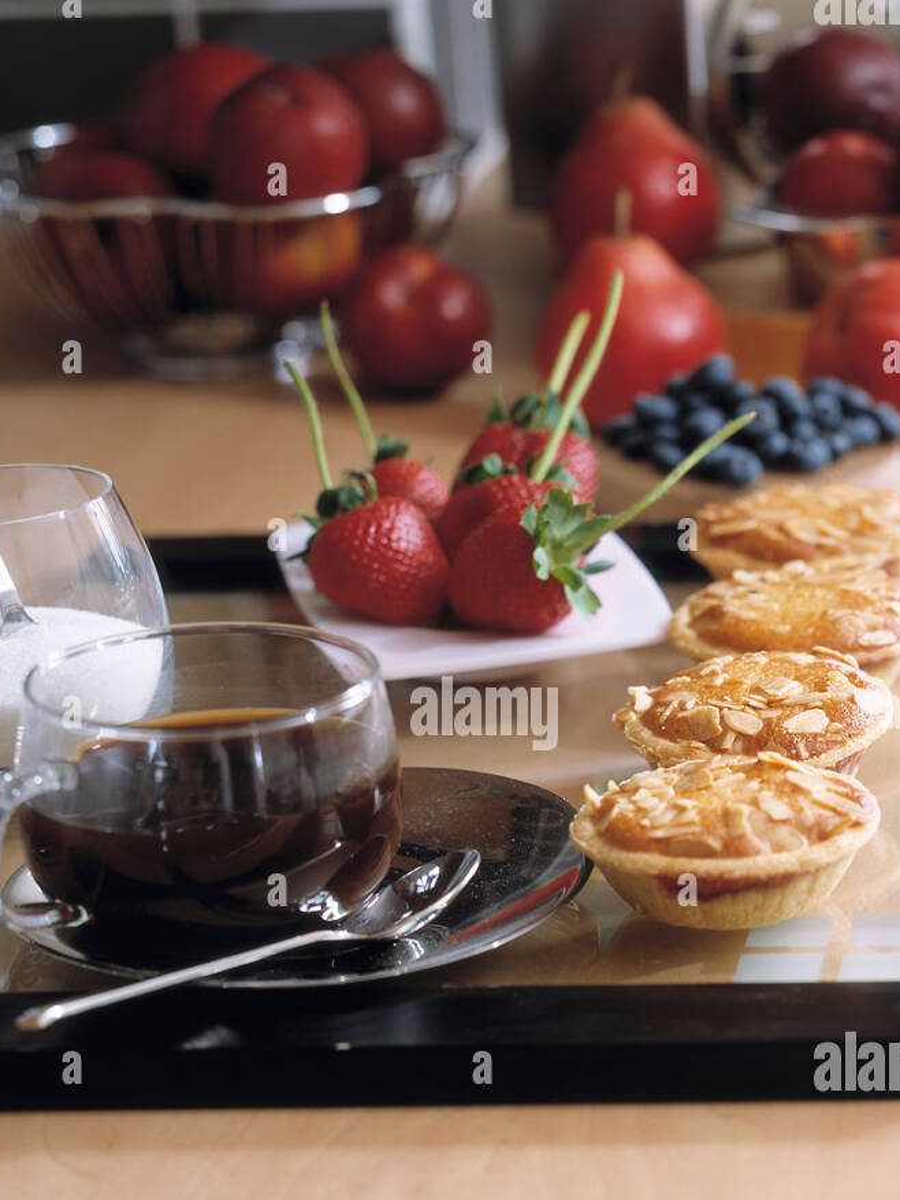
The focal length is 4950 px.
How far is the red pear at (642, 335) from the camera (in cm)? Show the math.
Edges: (542, 365), (672, 257)
Physical size ≈ 5.8 cm
Apparent size = √((672 - 542)² + (365 - 257)²) = 169 px
Distance from the camera = focal length · physical size / apparent size = 4950 · 5.8 / 169 = 169.9 cm
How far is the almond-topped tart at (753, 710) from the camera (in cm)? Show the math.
Edges: (615, 713), (893, 722)
Physical size ≈ 7.3 cm
Apparent size = √((893 - 615)² + (722 - 713)²) = 278 px
Distance from the camera = focal length · physical size / apparent size = 4950 · 7.3 / 278 = 130.0 cm
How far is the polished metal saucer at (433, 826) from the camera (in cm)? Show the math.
Edges: (121, 980), (548, 789)
Physical size ≈ 11.8 cm
Apparent size = √((548 - 121)² + (980 - 789)²) = 468 px
Distance from the camera = focal length · physical size / apparent size = 4950 · 11.8 / 468 = 124.8 cm
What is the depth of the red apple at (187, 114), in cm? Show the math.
Edges: (237, 44), (164, 170)
Physical size ≈ 5.4 cm
Apparent size = √((237 - 164)² + (170 - 44)²) = 146 px
Distance from the camera = focal length · physical size / apparent size = 4950 · 5.4 / 146 = 183.1 cm
